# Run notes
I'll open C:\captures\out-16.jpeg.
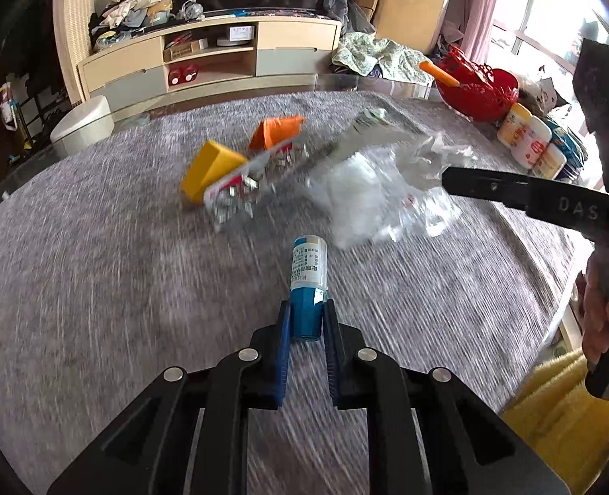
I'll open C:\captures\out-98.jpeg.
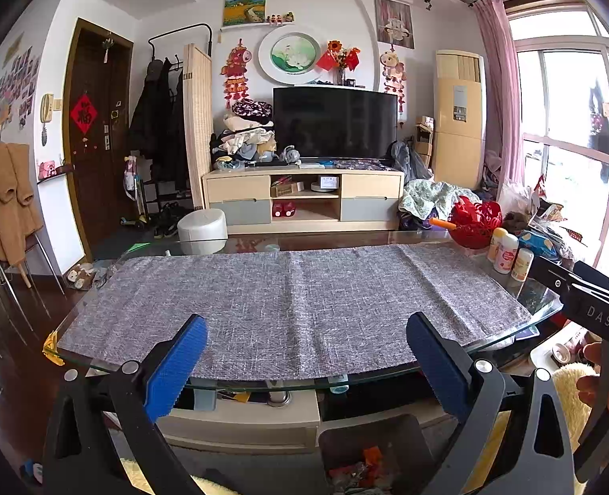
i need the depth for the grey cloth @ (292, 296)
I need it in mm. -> 476
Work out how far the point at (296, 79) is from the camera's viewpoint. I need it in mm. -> 1777
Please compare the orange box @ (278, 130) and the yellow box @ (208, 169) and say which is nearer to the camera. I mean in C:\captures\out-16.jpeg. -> yellow box
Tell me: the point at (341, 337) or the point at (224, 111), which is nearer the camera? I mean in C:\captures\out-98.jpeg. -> point at (341, 337)
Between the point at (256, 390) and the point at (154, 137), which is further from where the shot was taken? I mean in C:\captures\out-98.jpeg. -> point at (154, 137)
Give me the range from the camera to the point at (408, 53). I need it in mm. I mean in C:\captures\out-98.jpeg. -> 1659
